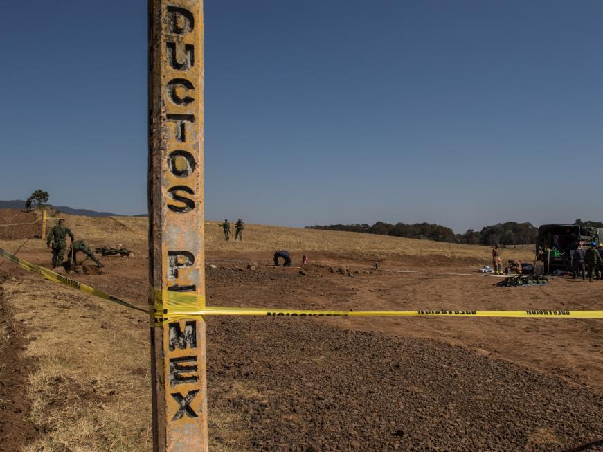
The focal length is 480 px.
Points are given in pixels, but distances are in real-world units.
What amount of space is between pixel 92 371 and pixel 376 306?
929 cm

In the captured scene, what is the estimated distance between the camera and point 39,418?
472cm

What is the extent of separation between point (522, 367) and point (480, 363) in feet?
2.09

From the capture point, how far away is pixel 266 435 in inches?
188

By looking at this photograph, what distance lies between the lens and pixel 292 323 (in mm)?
10072

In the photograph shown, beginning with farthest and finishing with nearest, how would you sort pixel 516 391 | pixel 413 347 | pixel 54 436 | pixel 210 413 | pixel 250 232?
pixel 250 232, pixel 413 347, pixel 516 391, pixel 210 413, pixel 54 436

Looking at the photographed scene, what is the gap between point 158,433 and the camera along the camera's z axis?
242 cm

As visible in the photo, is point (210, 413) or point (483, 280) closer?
point (210, 413)

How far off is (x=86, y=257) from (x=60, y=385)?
1625 cm

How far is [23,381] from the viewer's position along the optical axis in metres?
5.58

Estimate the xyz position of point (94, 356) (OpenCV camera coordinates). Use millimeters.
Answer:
(-2925, 1853, 6856)

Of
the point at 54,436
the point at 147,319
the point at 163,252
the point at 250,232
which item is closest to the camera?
the point at 163,252

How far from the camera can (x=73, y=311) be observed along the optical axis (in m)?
9.60

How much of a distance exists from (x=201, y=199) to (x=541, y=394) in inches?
221

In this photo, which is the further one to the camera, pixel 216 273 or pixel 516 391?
pixel 216 273

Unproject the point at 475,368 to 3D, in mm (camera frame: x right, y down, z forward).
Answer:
(2638, 2166, 7181)

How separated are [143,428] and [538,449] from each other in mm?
3843

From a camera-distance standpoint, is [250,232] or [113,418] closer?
[113,418]

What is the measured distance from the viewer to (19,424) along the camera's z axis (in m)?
4.55

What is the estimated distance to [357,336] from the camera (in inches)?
356

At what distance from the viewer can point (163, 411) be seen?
2.39 metres

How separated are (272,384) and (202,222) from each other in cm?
434

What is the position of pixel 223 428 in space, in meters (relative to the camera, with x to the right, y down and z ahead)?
(-0.80, 2.07, 4.92)
